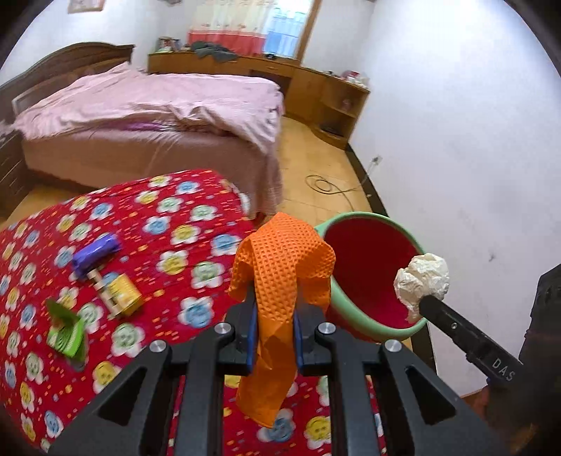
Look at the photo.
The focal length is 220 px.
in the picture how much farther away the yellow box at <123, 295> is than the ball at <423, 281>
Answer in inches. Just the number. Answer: 1.3
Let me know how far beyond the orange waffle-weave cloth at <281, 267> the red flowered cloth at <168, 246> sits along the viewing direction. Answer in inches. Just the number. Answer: 6.1
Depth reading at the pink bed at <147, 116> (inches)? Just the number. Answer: 28.2
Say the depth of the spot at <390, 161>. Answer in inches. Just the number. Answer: 55.3
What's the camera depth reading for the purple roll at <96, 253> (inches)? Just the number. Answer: 7.8
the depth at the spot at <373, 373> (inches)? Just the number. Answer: 2.6
